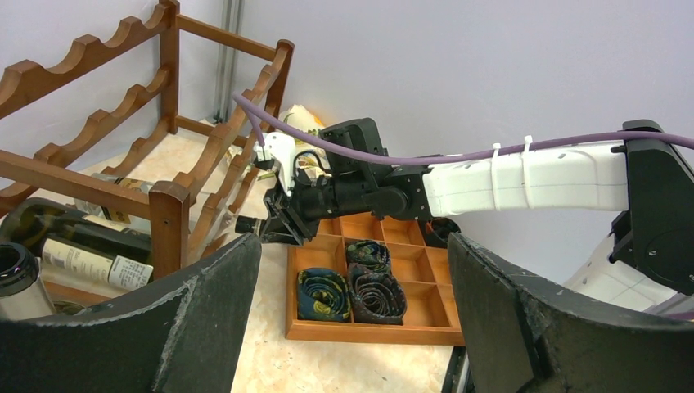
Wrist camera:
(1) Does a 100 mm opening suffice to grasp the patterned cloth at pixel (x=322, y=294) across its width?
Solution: yes
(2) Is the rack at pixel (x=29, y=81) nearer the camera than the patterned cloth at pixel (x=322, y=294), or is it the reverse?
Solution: rack
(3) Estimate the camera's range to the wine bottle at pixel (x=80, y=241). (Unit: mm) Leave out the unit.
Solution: 442
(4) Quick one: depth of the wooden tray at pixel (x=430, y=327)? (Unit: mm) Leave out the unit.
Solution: 548
